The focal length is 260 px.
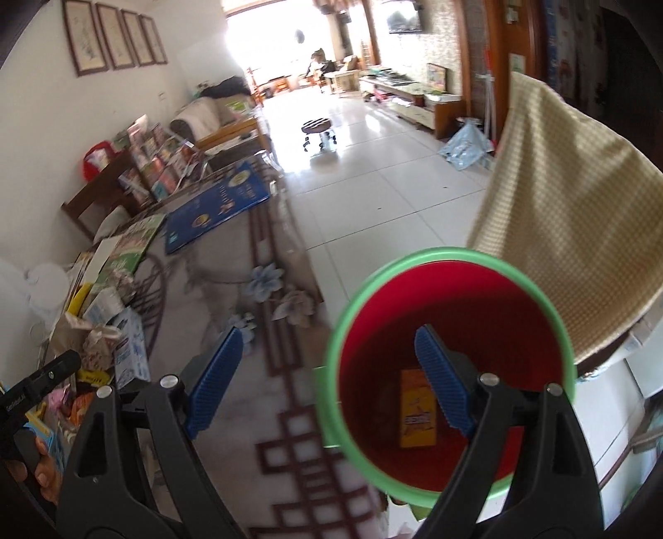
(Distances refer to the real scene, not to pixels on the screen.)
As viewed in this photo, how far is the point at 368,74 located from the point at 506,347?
381.0 centimetres

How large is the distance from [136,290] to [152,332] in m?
0.148

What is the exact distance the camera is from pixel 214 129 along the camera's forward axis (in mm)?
2237

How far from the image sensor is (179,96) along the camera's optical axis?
85.06 inches

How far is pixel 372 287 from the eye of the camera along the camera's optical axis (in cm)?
23.8

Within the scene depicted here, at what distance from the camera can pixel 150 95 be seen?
1.478 metres

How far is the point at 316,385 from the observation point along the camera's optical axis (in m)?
0.240

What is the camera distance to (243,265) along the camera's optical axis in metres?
0.382

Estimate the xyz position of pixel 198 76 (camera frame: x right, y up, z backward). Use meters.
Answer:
(-1.784, 2.500, -2.454)

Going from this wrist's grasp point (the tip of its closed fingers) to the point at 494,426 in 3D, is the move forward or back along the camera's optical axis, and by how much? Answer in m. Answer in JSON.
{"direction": "back", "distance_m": 0.081}

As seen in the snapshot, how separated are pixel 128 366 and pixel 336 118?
10.846 feet

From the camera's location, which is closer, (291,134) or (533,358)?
(533,358)

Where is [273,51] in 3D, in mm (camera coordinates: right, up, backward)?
(-1101, 4073, -3642)

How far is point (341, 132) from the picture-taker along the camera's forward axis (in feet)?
8.440

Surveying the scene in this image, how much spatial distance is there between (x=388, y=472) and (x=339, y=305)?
1023 millimetres

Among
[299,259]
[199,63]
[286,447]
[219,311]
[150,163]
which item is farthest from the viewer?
[199,63]

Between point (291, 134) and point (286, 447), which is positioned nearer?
point (286, 447)

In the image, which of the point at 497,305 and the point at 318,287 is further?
the point at 318,287

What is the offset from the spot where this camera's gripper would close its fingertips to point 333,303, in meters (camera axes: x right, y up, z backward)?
(0.015, -0.165, -1.044)

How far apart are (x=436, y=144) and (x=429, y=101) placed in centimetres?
45.8

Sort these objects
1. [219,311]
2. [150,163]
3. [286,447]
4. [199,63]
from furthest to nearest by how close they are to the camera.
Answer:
[199,63] → [150,163] → [219,311] → [286,447]

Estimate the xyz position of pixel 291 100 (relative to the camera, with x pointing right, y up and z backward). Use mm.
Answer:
(-723, 3055, -4150)

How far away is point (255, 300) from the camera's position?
1.089 feet

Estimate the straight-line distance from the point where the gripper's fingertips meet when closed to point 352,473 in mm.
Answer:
164

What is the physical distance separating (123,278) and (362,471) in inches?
19.89

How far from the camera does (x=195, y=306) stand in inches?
13.73

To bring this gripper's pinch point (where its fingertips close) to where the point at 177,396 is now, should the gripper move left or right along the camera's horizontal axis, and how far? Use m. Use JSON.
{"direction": "left", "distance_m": 0.051}
